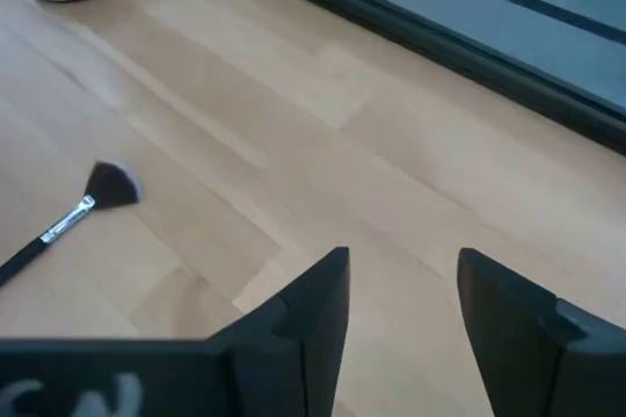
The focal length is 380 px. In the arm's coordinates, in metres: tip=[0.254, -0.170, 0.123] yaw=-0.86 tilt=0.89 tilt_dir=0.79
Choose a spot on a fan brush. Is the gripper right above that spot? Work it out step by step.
Fan brush: at (71, 217)
Going straight down, the gripper lands at: (406, 353)
Gap right in the picture ≈ -0.235 m
Gap up in the picture ≈ 0.092 m
Picture right, in the arm's axes = (cos(yaw), sin(yaw)) = (cos(-0.86), sin(-0.86)) = (0.652, -0.758)
Picture up, in the arm's axes = (-sin(yaw), cos(yaw)) = (0.758, 0.652)
Move = gap right × picture right + gap up × picture up = -0.235 × (0.652, -0.758) + 0.092 × (0.758, 0.652) = (-0.083, 0.238) m
Goal = tip + move = (0.254, -0.170) + (-0.083, 0.238) = (0.171, 0.068) m
Length of the move = √((-0.083)² + 0.238²) = 0.252 m
Lined up (within 0.02 m)? 0.252 ≥ 0.02, so no
